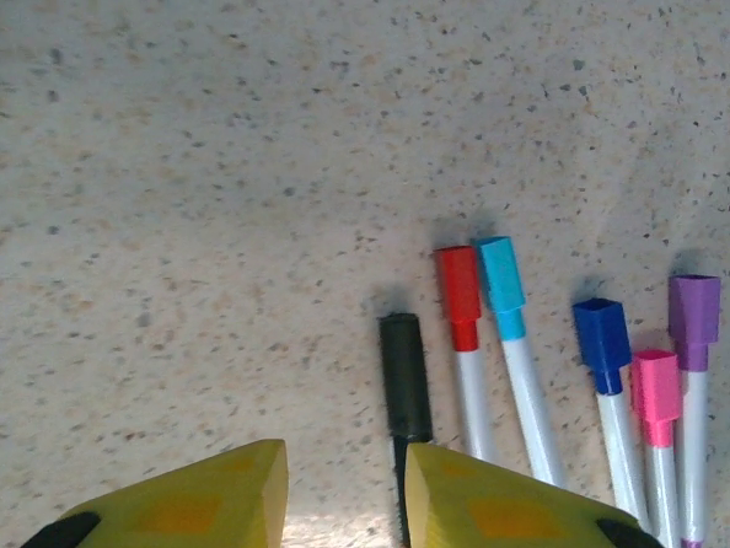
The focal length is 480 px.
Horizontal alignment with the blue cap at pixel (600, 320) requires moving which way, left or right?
right
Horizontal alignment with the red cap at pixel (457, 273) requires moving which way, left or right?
right
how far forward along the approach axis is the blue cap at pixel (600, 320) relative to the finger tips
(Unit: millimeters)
75 millimeters
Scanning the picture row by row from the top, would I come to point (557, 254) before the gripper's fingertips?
yes
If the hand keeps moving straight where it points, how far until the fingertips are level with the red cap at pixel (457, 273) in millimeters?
74 millimeters
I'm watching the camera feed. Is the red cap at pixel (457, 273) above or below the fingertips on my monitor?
above
